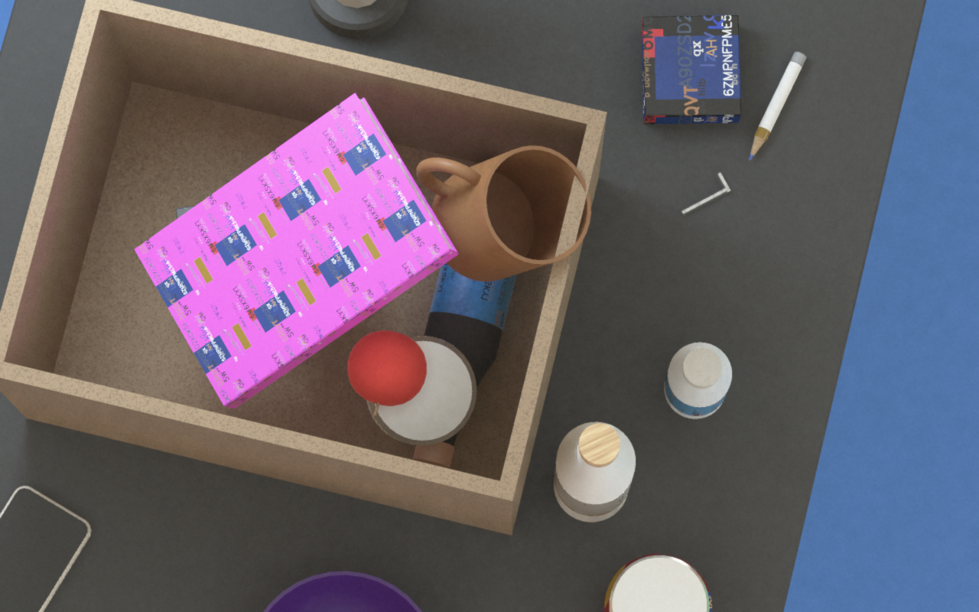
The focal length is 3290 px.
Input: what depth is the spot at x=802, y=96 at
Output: 2.68 m
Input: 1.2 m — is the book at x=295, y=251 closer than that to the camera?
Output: no
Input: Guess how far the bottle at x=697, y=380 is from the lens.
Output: 2.54 m
